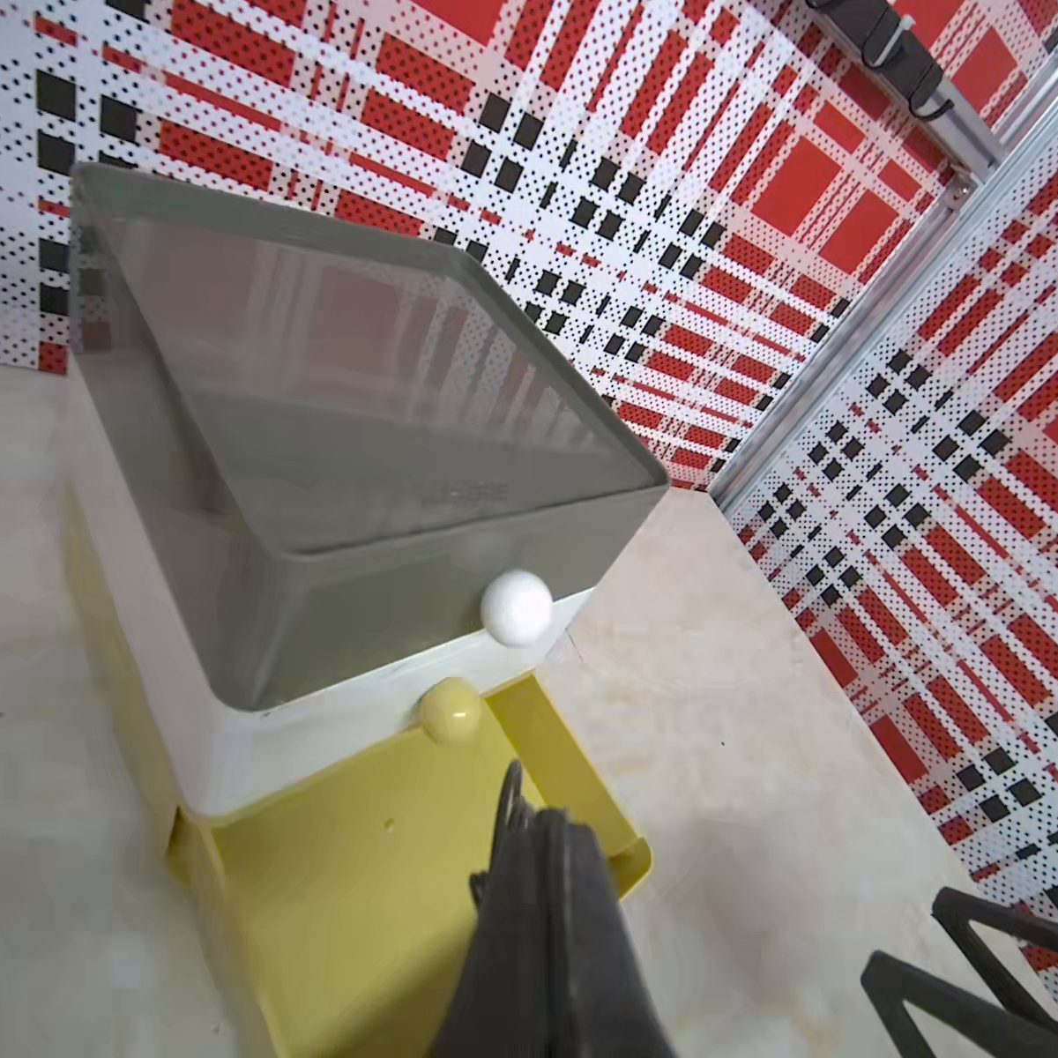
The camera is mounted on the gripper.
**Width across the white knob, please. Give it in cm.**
It's about 2.7 cm across.

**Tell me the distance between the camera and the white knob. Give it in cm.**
Maybe 22.3 cm.

